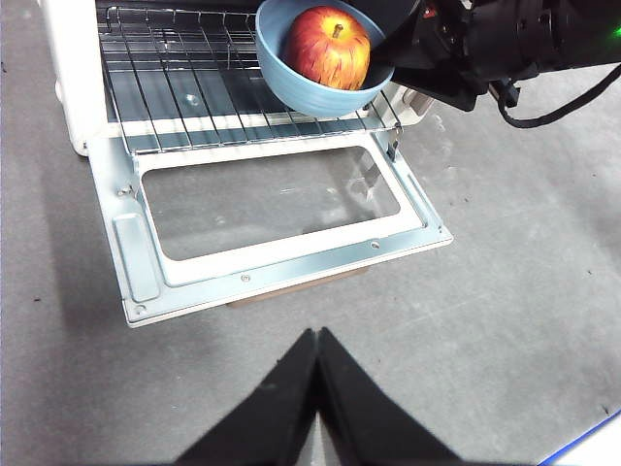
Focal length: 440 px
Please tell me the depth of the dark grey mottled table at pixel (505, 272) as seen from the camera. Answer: approx. 483 mm
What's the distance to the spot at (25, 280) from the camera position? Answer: approx. 326 mm
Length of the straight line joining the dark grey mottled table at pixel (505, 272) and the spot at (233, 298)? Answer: approx. 309 mm
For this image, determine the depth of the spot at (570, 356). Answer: approx. 449 mm
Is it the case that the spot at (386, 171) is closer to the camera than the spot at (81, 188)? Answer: nope
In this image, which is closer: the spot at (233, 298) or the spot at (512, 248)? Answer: the spot at (233, 298)
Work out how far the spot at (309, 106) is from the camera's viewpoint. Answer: approx. 358 mm
